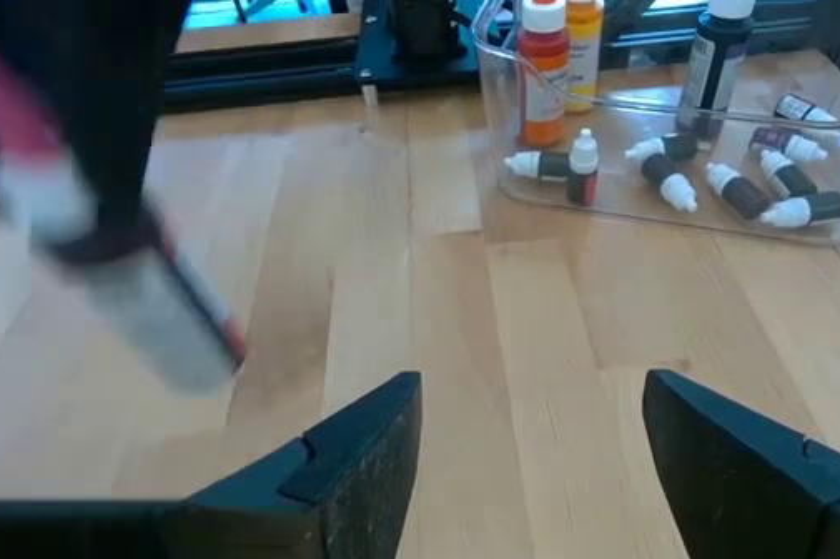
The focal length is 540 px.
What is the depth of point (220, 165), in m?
0.408
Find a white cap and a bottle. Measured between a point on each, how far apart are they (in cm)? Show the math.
White cap: at (586, 148), depth ≈ 32.3 cm
Bottle: at (726, 24), depth ≈ 32.8 cm
Difference across the image ≈ 11.7 cm
Depth difference = 32.8 − 32.3 = 0.5 cm
Distance = √(difference across the image² + depth difference²) = √(11.7² + 0.5²) = 11.7 cm
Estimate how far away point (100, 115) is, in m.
0.140
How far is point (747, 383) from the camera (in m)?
0.268
